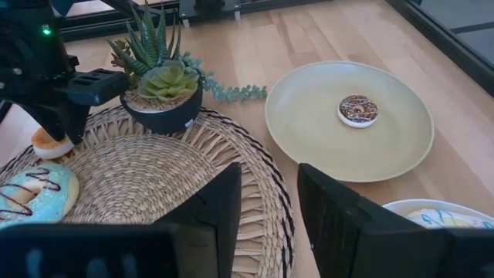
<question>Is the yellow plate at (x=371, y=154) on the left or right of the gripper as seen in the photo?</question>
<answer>Right!</answer>
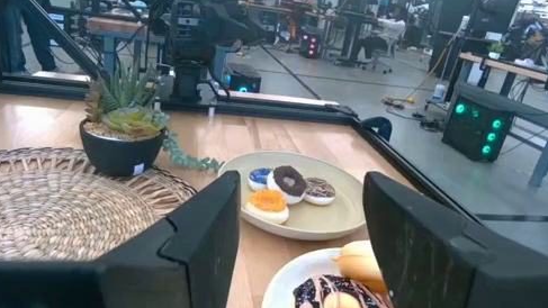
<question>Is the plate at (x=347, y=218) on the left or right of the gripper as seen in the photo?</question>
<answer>Right!</answer>
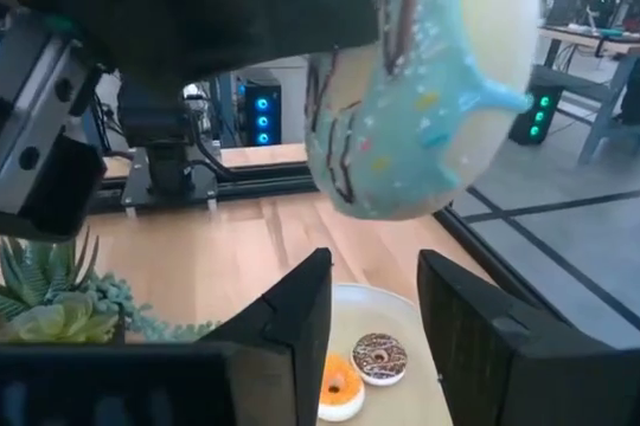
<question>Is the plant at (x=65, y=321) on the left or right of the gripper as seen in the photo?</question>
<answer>Left!</answer>
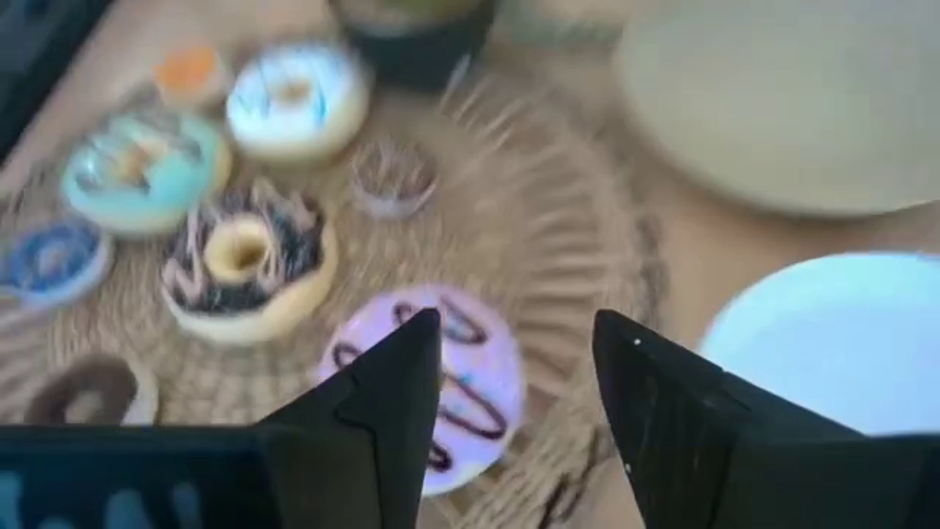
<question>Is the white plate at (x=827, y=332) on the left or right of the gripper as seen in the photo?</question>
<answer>Right!</answer>
